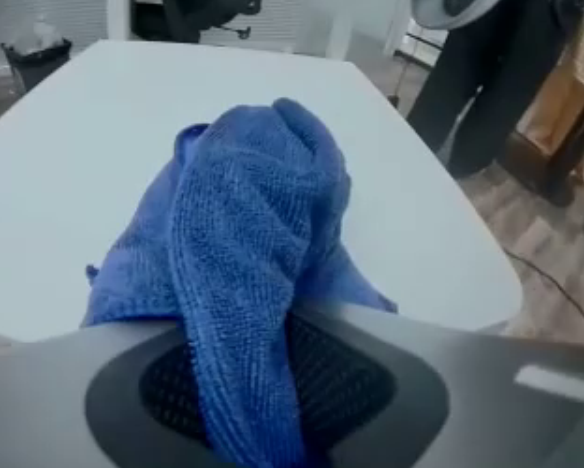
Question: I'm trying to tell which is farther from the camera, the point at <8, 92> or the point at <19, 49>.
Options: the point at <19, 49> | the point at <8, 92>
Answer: the point at <8, 92>

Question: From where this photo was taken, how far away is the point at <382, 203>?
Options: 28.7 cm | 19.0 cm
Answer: 19.0 cm

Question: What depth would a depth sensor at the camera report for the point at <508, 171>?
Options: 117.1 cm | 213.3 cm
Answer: 117.1 cm

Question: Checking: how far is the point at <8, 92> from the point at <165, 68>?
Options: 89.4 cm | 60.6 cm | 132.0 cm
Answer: 132.0 cm

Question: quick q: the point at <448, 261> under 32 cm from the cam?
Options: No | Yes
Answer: Yes

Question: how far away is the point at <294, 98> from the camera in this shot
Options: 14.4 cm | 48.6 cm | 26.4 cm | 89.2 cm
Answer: 26.4 cm

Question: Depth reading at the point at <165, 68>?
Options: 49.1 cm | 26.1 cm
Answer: 26.1 cm

